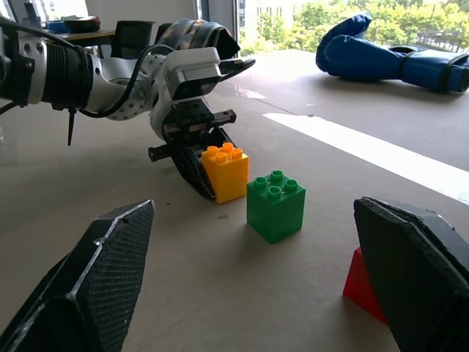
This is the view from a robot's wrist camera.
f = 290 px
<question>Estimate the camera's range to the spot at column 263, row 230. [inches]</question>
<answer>8.6 in</answer>
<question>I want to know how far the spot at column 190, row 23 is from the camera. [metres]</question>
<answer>1.097 m</answer>
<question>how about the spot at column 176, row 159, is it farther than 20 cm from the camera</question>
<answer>Yes</answer>
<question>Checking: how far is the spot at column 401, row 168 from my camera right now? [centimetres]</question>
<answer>29.0 cm</answer>
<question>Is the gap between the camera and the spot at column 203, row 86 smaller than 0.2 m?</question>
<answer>No</answer>
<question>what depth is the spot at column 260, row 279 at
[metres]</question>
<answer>0.189 m</answer>
